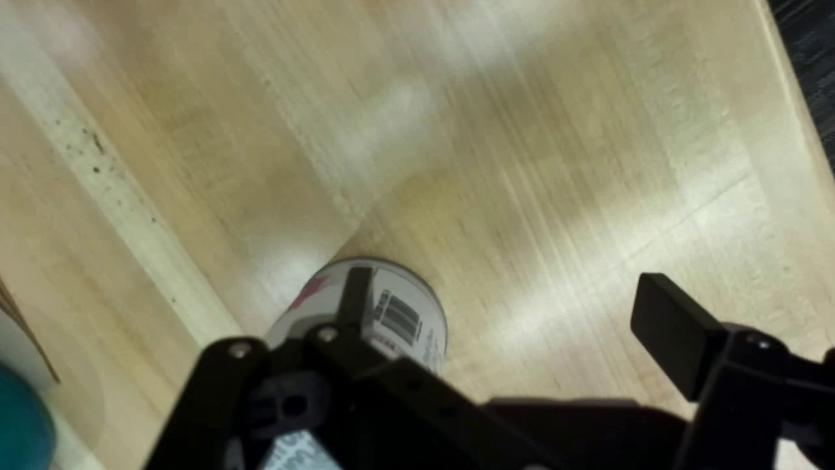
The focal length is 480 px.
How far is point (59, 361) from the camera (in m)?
0.263
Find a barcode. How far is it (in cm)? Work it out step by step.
Pixel: (401, 318)
Opposite edges: (385, 308), (418, 332)
Span in the image = sqrt((418 - 385)^2 + (332 - 308)^2) = 41 px
Real span: about 1.6 cm
Depth = focal length * real span / span in the image = 480 * 1.6 / 41 = 18.7 cm
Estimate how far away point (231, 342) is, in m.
0.111
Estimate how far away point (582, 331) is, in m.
0.216
